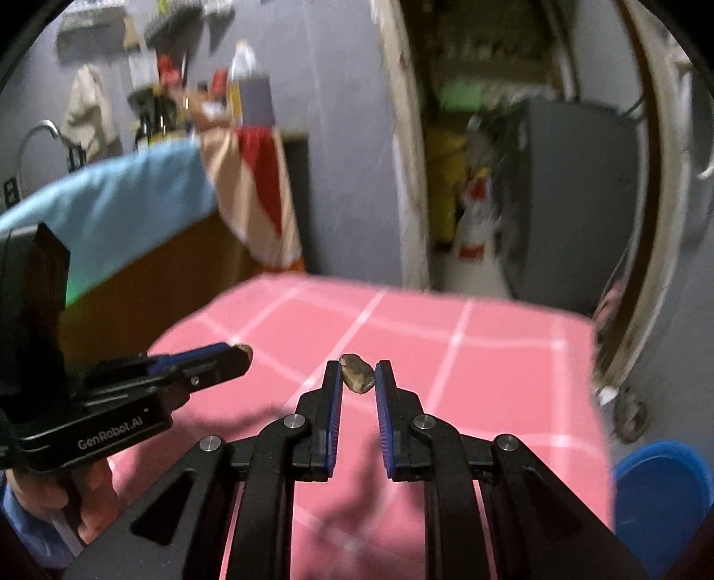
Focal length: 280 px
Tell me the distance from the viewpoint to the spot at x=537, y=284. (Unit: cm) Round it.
89 centimeters
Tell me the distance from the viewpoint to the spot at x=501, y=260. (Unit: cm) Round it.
132 centimeters
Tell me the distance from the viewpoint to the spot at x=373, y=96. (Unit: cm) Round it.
48 centimeters
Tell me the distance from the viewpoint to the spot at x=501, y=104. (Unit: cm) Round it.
114 centimeters
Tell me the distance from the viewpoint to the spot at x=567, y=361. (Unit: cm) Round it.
18 centimeters
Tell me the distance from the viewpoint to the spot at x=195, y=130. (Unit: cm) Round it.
48 centimeters
